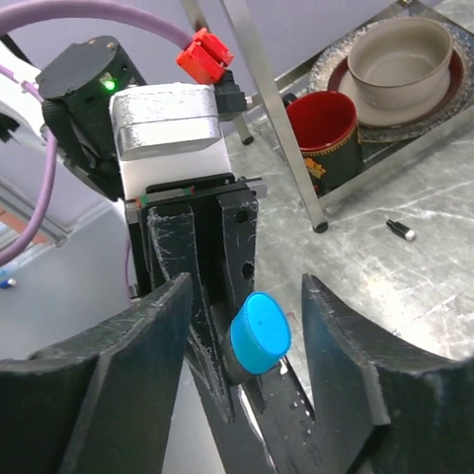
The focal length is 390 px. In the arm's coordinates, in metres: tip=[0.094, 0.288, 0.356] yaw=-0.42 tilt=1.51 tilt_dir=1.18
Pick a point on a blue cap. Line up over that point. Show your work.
Blue cap: pixel (261, 330)
Spot straight below the gripper: (377, 432)
Error right in the picture ≈ 0.006 m (measured in the arm's xy plane; from this camera angle, the point appears left of the landing spot)
Error up in the picture ≈ -0.018 m (measured in the arm's xy plane; from this camera angle, the point appears above the landing spot)
Picture right, in the arm's axes = (cos(yaw), sin(yaw)) = (cos(-0.42), sin(-0.42)) = (0.913, -0.408)
Picture up, in the arm's axes = (-sin(yaw), cos(yaw)) = (0.408, 0.913)
Move = error right × picture right + error up × picture up = 0.006 × (0.913, -0.408) + (-0.018) × (0.408, 0.913) = (-0.002, -0.019) m
Target = tip + move = (0.094, 0.288) + (-0.002, -0.019) = (0.092, 0.269) m
Distance to move = √((-0.002)² + (-0.019)²) = 0.019 m
Lined up before moving (within 0.02 m)? 0.019 < 0.02, so yes
